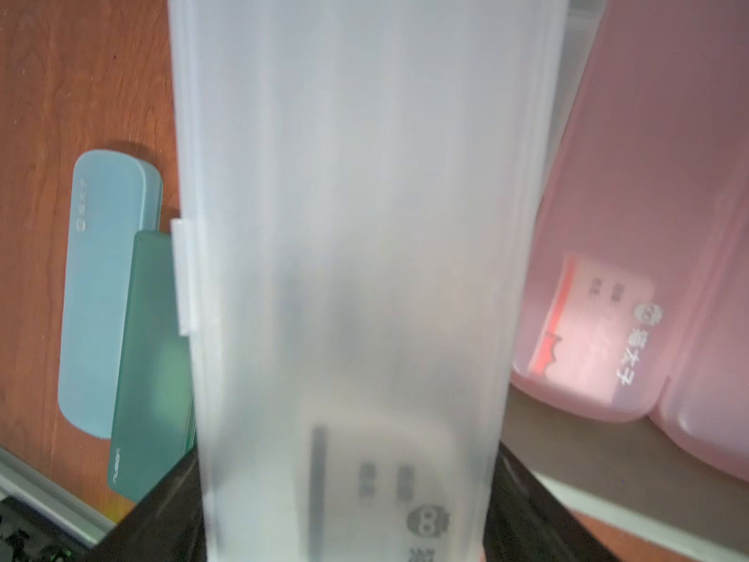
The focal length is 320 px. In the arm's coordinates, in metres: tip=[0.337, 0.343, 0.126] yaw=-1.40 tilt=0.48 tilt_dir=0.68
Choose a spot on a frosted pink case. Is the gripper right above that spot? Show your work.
Frosted pink case: at (669, 221)
Going straight down, the gripper lands at: (392, 362)
Error right in the image ~ 0.128 m
Error up in the image ~ 0.074 m
Image right, in the arm's axes = (cos(yaw), sin(yaw)) = (cos(-1.40), sin(-1.40)) = (0.170, -0.985)
Image up, in the arm's axes = (-sin(yaw), cos(yaw)) = (0.985, 0.170)
Move = error right * image right + error up * image up = 0.128 * (0.170, -0.985) + 0.074 * (0.985, 0.170) = (0.095, -0.113) m
Target = tip + move = (0.337, 0.343) + (0.095, -0.113) = (0.432, 0.230) m
Length of the move = sqrt(0.095**2 + (-0.113)**2) = 0.148 m
Lined up (within 0.02 m)? 0.148 >= 0.02, so no
